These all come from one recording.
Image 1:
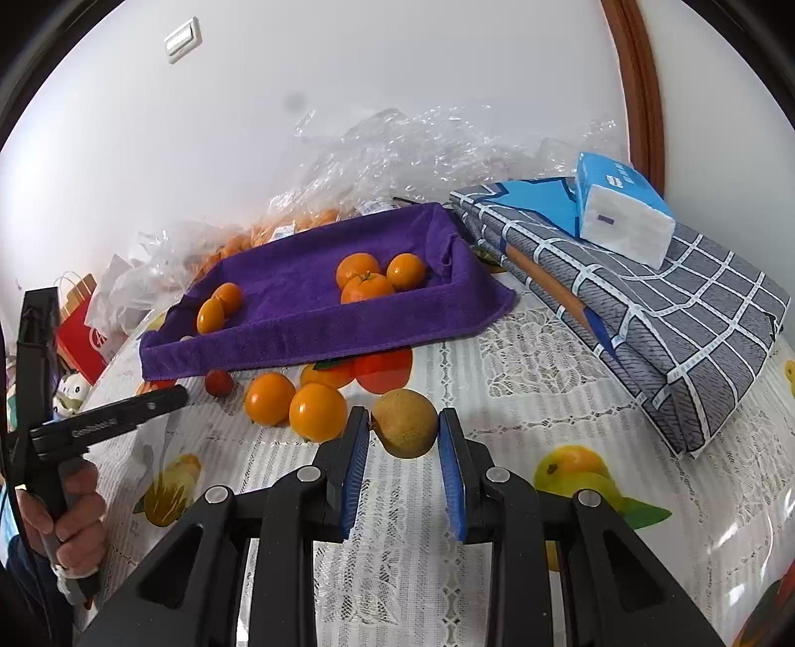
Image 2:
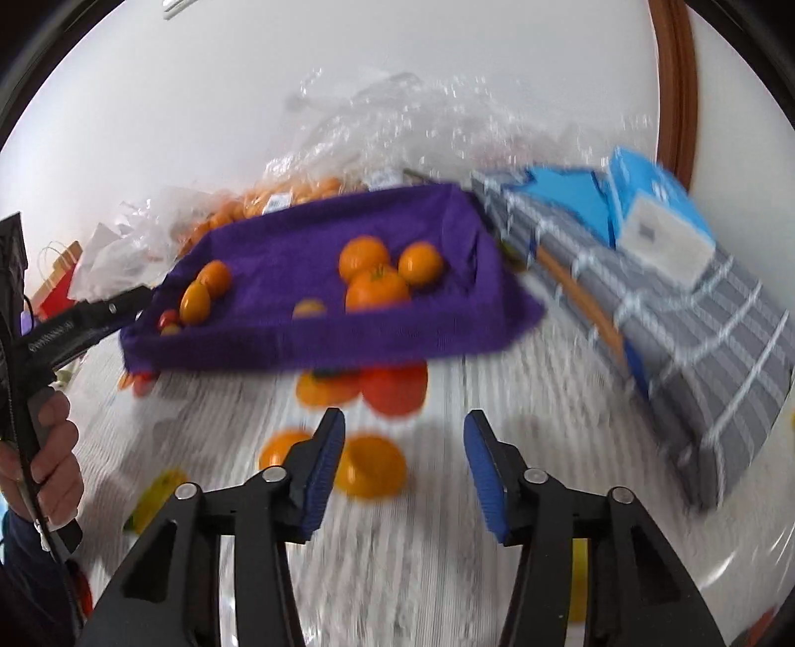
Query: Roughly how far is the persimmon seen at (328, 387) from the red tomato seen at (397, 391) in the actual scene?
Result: ~4.4 cm
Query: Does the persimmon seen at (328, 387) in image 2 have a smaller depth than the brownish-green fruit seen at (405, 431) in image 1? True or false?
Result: false
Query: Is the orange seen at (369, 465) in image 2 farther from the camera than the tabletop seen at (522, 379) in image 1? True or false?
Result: false
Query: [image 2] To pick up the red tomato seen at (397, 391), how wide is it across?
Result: ~3.8 cm
